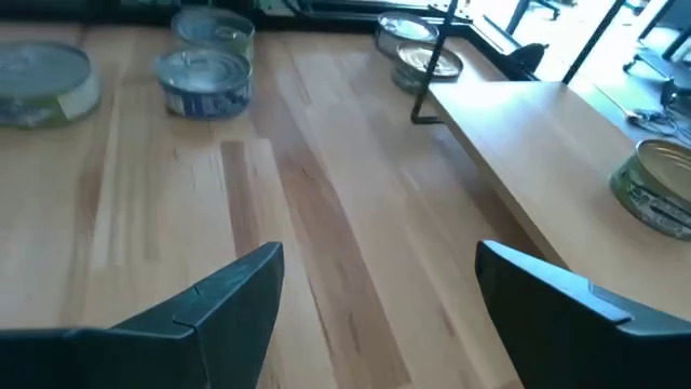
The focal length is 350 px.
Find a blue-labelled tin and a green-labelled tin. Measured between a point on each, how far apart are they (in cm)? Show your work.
Blue-labelled tin: pixel (205, 75), depth: about 32.5 cm
Green-labelled tin: pixel (651, 179), depth: about 26.3 cm
Offset across the image: about 37.7 cm
Depth offset = 32.5 - 26.3 = 6.2 cm
Straight-line distance = sqrt(offset across the image^2 + depth offset^2) = sqrt(37.7^2 + 6.2^2) = 38.2 cm
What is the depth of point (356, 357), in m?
0.212
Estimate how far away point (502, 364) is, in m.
0.225
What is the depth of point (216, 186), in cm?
27.9
